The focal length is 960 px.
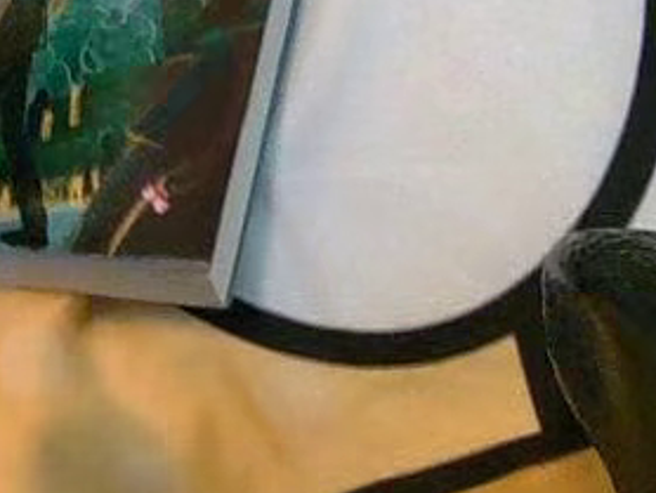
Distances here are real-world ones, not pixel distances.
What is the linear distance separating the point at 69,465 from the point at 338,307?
47 mm

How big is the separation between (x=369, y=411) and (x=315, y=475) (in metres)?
0.012

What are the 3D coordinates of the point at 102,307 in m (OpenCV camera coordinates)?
(-0.036, 0.010, 0.150)

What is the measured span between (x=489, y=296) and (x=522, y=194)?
0.054 feet

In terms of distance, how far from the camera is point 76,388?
0.147 metres

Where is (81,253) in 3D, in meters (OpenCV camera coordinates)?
(-0.036, 0.001, 0.134)

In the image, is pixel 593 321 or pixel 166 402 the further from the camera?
pixel 166 402

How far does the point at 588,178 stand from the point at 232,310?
5.6cm

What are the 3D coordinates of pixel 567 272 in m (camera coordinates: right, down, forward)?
(0.023, 0.002, 0.101)

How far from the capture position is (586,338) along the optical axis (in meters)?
0.098

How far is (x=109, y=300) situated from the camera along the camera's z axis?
0.494 ft

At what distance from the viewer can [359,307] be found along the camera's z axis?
14.4cm

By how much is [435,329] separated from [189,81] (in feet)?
0.171

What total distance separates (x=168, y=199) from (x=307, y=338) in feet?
0.096

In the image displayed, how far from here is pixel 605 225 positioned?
0.144 meters

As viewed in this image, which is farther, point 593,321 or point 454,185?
point 454,185

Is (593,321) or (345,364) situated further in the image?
(345,364)

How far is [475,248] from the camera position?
14.5 cm

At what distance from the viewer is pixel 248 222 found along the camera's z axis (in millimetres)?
150

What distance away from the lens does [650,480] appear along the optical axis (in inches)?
3.60

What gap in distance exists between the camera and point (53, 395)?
147 millimetres
